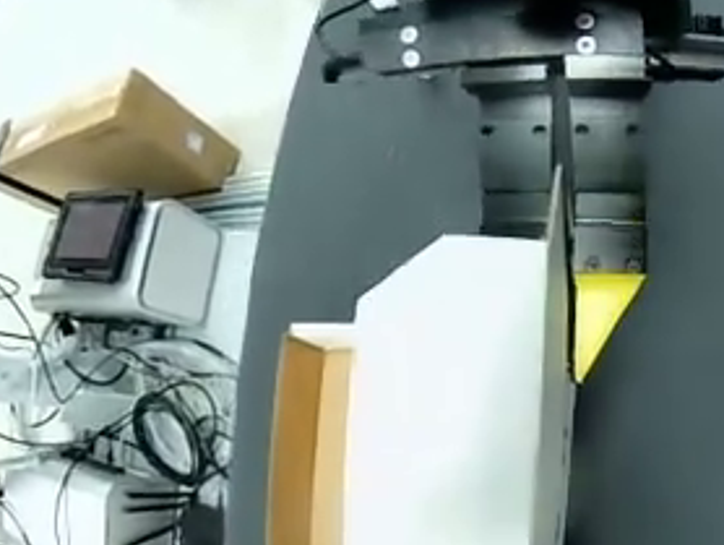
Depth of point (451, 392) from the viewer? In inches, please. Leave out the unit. 4.2
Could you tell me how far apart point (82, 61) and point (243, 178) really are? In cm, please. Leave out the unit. 132.8
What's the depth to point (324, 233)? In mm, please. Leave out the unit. 336
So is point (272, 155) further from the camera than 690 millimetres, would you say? Yes
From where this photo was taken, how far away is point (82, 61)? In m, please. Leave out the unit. 2.005
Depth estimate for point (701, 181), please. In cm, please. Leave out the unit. 26.0
